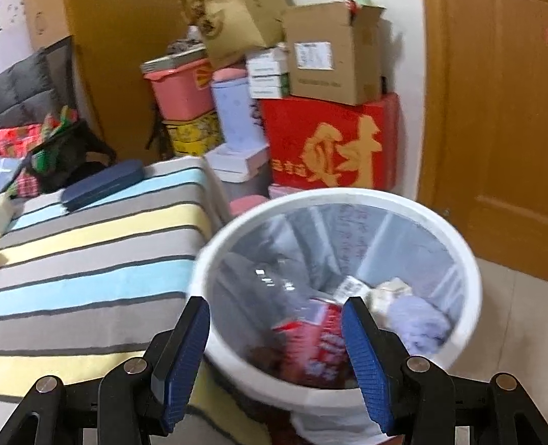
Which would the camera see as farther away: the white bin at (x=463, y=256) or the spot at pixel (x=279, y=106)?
spot at pixel (x=279, y=106)
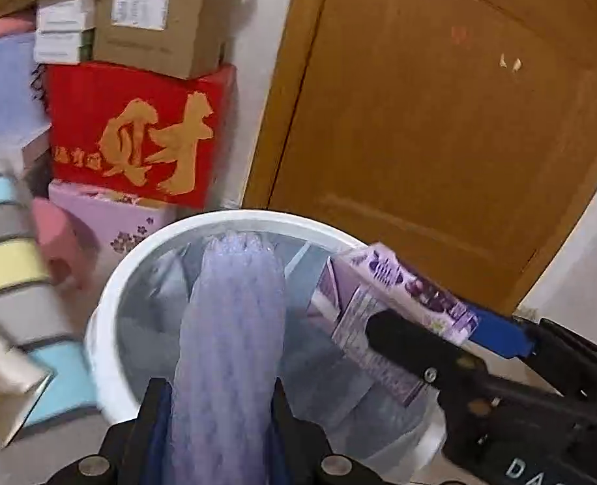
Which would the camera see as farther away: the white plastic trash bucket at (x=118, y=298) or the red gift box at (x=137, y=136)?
red gift box
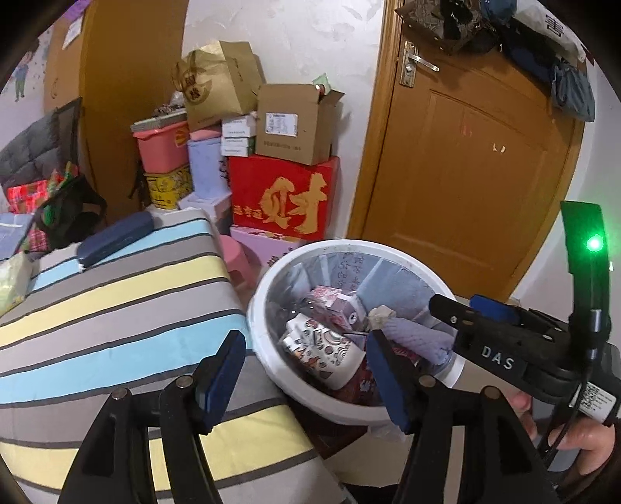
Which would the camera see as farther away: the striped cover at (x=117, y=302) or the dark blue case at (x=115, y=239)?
dark blue case
